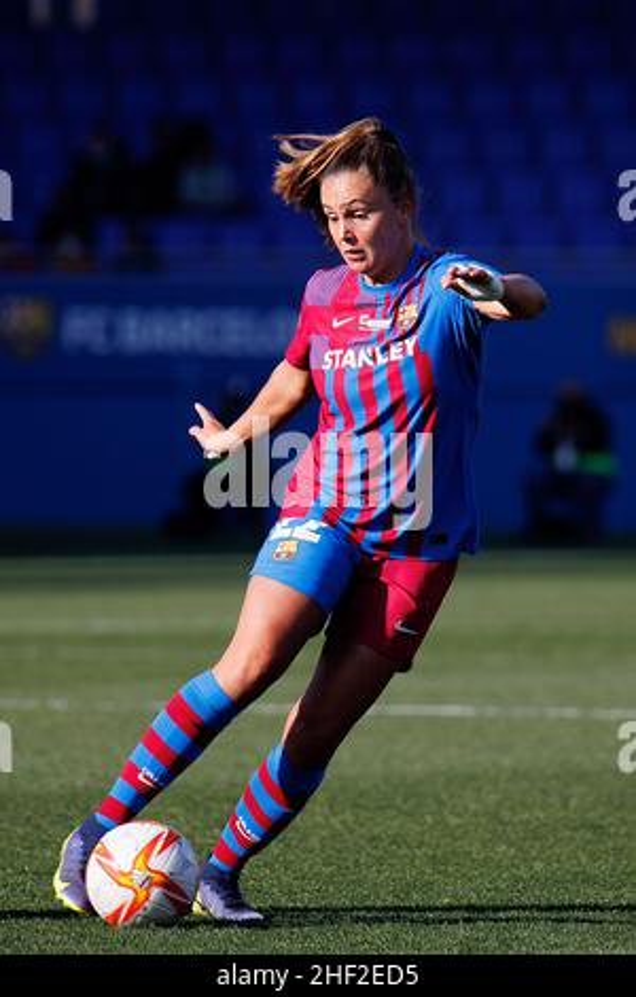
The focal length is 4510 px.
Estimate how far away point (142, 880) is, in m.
11.63
